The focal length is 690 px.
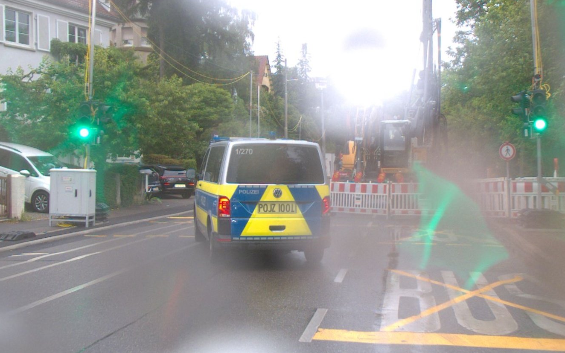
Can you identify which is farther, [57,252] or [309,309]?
[57,252]

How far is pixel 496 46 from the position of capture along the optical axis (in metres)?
26.9

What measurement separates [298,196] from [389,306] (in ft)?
9.02

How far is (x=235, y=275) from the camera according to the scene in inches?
390

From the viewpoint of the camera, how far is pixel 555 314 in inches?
293

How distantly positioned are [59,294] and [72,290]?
262mm

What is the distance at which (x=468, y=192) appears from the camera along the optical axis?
19.2 metres

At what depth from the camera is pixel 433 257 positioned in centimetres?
1191

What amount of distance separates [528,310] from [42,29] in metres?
29.0

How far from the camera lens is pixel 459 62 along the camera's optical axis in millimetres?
46635

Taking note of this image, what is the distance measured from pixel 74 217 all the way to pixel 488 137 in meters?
29.0

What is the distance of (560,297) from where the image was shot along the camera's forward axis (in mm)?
8402

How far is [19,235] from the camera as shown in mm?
13835

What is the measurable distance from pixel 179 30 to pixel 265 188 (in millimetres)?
31290

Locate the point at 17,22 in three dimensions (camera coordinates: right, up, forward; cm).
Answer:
(-1176, 651, 3078)

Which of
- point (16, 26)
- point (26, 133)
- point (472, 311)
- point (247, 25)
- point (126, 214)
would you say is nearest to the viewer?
point (472, 311)

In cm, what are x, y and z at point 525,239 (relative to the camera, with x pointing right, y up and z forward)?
(478, -118, 1342)

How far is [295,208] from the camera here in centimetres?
1015

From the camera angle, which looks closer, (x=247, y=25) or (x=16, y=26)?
(x=16, y=26)

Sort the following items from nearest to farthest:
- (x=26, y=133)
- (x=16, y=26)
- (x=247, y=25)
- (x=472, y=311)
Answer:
(x=472, y=311), (x=26, y=133), (x=16, y=26), (x=247, y=25)

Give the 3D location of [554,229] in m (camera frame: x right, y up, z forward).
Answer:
(5.97, -1.10, 14.97)

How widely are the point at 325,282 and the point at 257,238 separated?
1.16 m

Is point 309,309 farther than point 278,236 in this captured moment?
No
